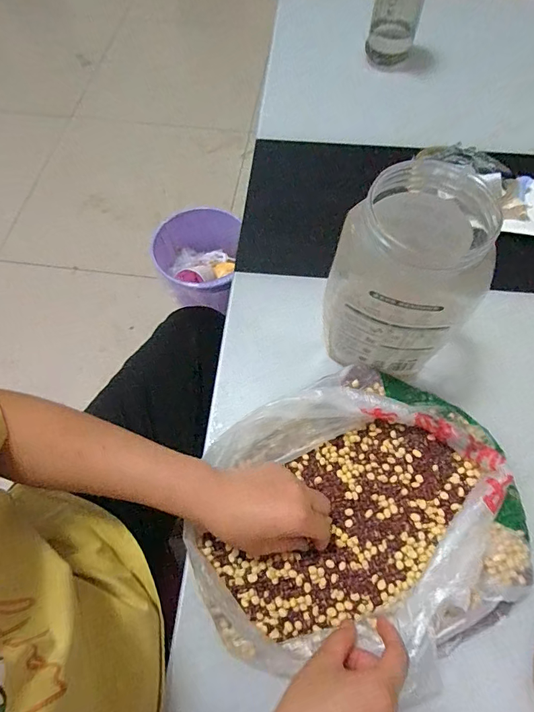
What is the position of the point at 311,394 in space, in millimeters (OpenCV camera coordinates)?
(45, 39, 421)

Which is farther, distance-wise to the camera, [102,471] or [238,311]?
[238,311]

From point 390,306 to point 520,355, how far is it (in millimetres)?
257

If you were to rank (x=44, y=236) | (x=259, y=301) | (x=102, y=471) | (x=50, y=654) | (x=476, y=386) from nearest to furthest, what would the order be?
1. (x=50, y=654)
2. (x=102, y=471)
3. (x=476, y=386)
4. (x=259, y=301)
5. (x=44, y=236)

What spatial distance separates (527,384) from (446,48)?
0.61m

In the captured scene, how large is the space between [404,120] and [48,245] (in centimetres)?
101.7

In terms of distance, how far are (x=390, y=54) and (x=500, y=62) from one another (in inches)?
7.35

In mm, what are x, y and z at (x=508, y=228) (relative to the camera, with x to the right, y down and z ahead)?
(333, -175, 568)

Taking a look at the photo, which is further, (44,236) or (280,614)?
(44,236)

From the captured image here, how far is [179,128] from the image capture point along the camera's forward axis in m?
1.35

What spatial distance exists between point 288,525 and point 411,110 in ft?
2.60

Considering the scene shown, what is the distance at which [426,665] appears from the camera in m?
0.34

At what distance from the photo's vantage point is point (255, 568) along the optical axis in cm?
37.9

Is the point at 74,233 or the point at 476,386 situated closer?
the point at 476,386

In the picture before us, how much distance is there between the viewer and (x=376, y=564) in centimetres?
38.8

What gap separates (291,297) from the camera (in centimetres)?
56.5

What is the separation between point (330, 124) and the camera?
89.9cm

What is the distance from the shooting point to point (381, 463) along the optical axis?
43.3cm

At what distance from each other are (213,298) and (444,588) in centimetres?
61.9

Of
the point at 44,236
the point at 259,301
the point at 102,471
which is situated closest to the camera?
the point at 102,471

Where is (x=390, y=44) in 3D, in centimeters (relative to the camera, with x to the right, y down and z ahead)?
(22.1, -55.8, 73.8)

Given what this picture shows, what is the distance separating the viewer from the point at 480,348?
51.4 cm

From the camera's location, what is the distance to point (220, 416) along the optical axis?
48.5cm
